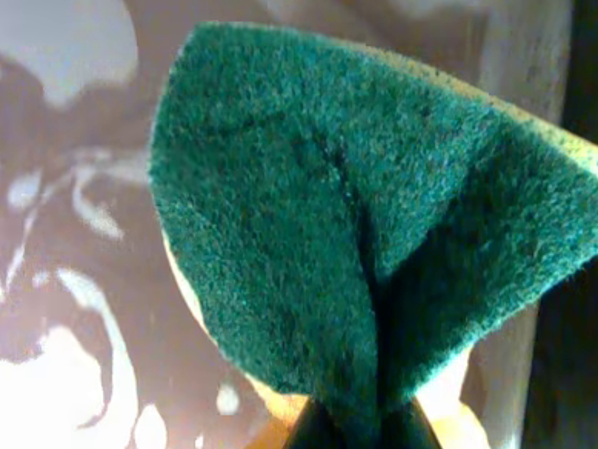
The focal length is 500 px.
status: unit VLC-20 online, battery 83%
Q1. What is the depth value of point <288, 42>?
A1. The camera depth at point <288, 42> is 81 millimetres.

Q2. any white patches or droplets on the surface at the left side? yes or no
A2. Yes, there are.

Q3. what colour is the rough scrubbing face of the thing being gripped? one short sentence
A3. The scrubbing face is dark green.

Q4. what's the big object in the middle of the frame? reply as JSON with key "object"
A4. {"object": "sponge"}

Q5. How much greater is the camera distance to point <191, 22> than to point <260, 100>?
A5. Point <191, 22> is more remote from the camera than point <260, 100> by 29 millimetres.

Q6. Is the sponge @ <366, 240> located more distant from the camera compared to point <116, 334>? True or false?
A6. False.

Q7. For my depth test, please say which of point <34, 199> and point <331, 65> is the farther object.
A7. Looking at point <34, 199> and point <331, 65>, the one further back is point <34, 199>.

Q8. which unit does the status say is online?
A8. VLC-20

